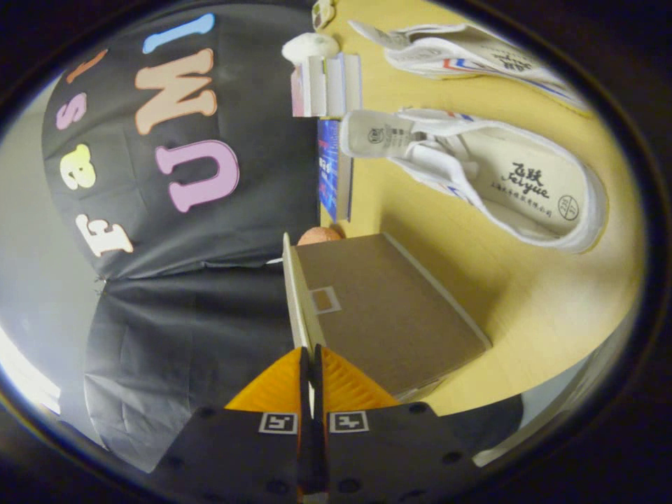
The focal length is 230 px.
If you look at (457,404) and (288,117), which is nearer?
(457,404)

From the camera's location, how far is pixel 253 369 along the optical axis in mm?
619

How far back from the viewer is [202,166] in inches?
28.11

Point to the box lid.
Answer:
[295, 295]

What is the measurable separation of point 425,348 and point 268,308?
755 mm

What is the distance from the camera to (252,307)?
823 mm

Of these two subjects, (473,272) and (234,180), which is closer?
(473,272)

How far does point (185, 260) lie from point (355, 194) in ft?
2.99

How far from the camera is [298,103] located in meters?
0.43

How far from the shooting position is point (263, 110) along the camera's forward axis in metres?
0.64

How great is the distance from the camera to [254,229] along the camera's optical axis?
37.61 inches

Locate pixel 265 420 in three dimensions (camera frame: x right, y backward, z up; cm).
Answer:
(-2.3, -5.6, -6.7)

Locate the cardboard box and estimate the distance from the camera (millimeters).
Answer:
(392, 315), 213 millimeters

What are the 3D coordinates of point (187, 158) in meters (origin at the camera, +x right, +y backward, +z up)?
(-0.546, -0.669, 0.417)

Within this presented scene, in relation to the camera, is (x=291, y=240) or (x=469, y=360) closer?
(x=469, y=360)

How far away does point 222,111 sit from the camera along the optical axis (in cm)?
59.4

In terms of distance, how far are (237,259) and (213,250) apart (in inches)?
5.00

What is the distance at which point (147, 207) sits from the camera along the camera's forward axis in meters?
0.72

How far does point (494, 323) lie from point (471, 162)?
17.8cm

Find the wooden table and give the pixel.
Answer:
[546, 301]
